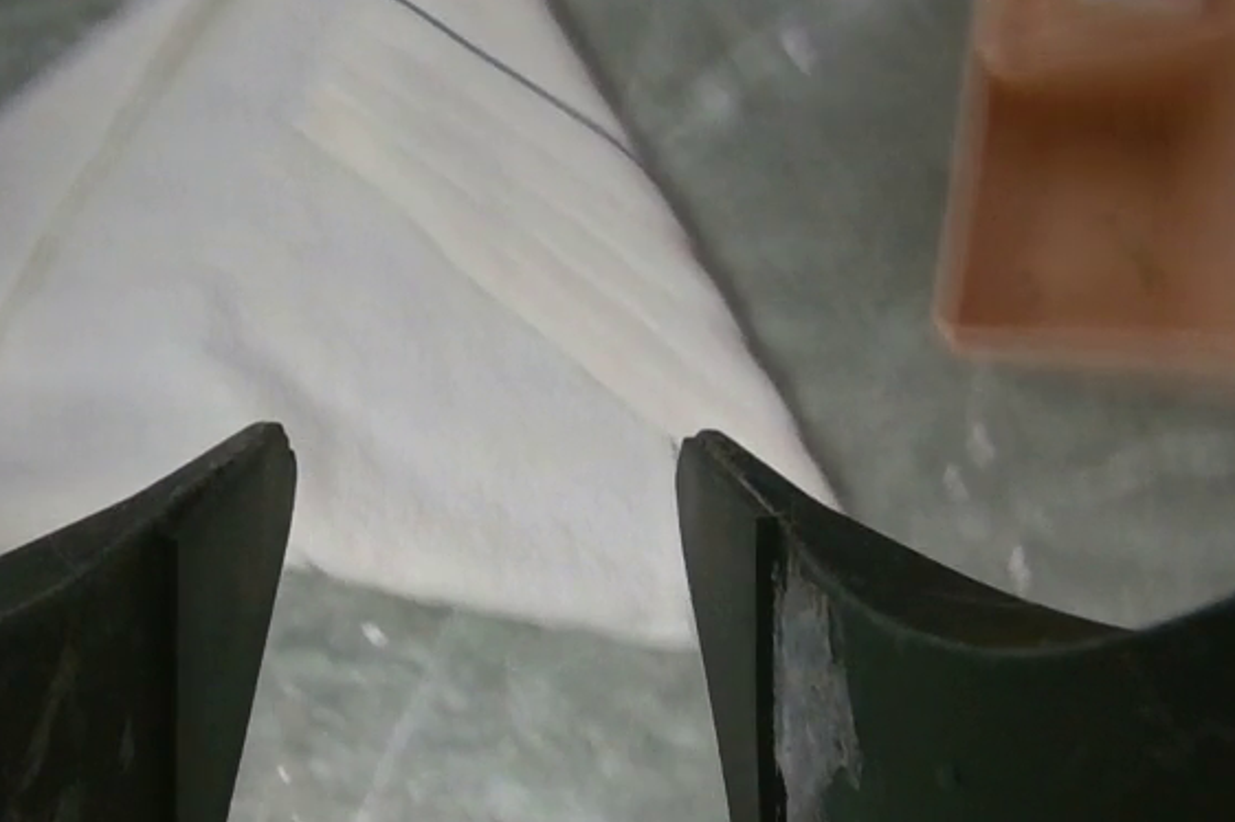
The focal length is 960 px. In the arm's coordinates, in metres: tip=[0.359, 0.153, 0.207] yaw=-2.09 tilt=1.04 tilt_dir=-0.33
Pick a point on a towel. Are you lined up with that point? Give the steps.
Towel: pixel (306, 216)
Spot straight below the gripper: (681, 461)
Error right in the picture ~ -0.151 m
Error up in the picture ~ 0.100 m
Picture right, in the arm's axes = (cos(yaw), sin(yaw)) = (cos(-2.09), sin(-2.09)) = (-0.496, -0.868)
Picture up, in the arm's axes = (-sin(yaw), cos(yaw)) = (0.868, -0.496)
Move = error right * picture right + error up * picture up = -0.151 * (-0.496, -0.868) + 0.100 * (0.868, -0.496) = (0.162, 0.081) m
New position = tip + move = (0.359, 0.153) + (0.162, 0.081) = (0.521, 0.234) m
Length of the move = sqrt(0.162**2 + 0.081**2) = 0.181 m
Lined up (within 0.02 m)? 0.181 >= 0.02, so no
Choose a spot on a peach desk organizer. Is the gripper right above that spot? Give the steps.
Peach desk organizer: pixel (1165, 132)
Spot straight below the gripper: (681, 461)
Error right in the picture ~ 0.152 m
Error up in the picture ~ 0.097 m
Picture right, in the arm's axes = (cos(yaw), sin(yaw)) = (cos(-2.09), sin(-2.09)) = (-0.496, -0.868)
Picture up, in the arm's axes = (-sin(yaw), cos(yaw)) = (0.868, -0.496)
Move = error right * picture right + error up * picture up = 0.152 * (-0.496, -0.868) + 0.097 * (0.868, -0.496) = (0.009, -0.180) m
New position = tip + move = (0.359, 0.153) + (0.009, -0.180) = (0.368, -0.027) m
Length of the move = sqrt(0.009**2 + (-0.180)**2) = 0.180 m
Lined up (within 0.02 m)? 0.180 >= 0.02, so no
